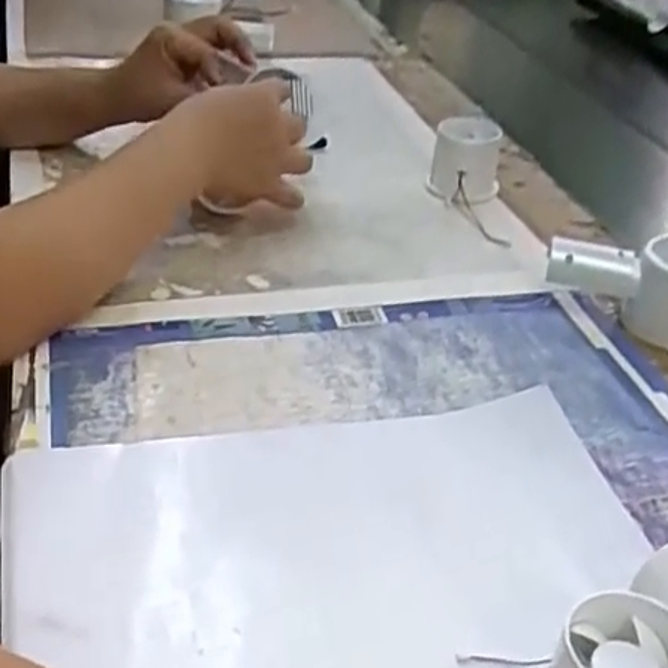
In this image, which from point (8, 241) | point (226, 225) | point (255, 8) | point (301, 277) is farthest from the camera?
point (255, 8)

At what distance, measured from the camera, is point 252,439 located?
18.44 inches

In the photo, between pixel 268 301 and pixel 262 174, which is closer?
pixel 268 301

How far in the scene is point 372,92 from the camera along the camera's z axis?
2.928 feet

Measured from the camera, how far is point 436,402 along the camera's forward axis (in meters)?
0.517

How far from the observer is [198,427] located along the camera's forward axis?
47.1 centimetres

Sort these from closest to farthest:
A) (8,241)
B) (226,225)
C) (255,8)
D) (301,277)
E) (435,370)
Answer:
1. (8,241)
2. (435,370)
3. (301,277)
4. (226,225)
5. (255,8)

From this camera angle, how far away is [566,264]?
58.8cm

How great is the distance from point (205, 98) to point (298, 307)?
0.513 feet

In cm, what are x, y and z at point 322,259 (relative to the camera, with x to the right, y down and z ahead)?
(-0.8, -5.0, 62.2)

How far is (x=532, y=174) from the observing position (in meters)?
0.800

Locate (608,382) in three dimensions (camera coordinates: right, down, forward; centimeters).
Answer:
(16.3, 2.9, 54.3)

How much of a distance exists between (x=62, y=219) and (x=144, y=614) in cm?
24.2

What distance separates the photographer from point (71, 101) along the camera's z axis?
0.699 m

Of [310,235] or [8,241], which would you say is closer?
[8,241]

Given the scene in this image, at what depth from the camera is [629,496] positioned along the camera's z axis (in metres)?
0.467

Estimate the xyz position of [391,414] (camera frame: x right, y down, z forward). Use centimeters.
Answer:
(3.1, 4.4, 49.9)

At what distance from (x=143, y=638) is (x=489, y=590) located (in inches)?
6.13

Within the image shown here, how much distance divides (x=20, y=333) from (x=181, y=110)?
0.200m

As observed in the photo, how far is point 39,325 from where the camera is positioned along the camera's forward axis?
0.510 m

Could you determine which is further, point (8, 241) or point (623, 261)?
point (623, 261)

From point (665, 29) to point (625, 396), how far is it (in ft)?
2.826

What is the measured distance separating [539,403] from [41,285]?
28.2 centimetres
